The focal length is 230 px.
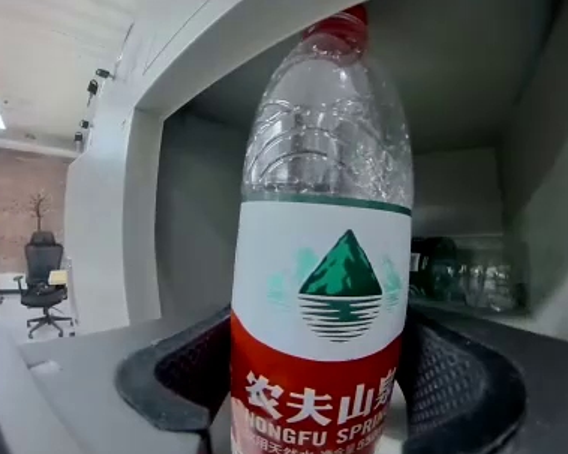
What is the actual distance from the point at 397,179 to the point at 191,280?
0.728ft

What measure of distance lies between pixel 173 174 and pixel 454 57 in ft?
0.856

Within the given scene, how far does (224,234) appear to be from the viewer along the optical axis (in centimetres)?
26.0

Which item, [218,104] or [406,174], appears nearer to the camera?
[406,174]

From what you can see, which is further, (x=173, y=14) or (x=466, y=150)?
(x=466, y=150)

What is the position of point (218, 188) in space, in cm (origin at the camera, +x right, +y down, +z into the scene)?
(-7.5, -4.2, 25.1)

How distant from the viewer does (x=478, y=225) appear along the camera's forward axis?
0.294 metres

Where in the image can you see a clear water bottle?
[321,297]

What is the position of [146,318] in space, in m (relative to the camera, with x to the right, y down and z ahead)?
(-0.109, 0.074, 0.167)

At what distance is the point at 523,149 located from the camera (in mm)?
146

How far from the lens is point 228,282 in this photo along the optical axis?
265 mm

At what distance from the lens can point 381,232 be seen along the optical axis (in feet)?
0.222

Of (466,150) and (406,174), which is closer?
(406,174)

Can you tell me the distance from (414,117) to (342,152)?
21.3 centimetres

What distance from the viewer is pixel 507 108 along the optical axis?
0.488ft

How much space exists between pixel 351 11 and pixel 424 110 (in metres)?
0.155

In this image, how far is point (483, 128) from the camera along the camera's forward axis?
0.206 meters

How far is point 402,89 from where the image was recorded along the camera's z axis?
154 millimetres
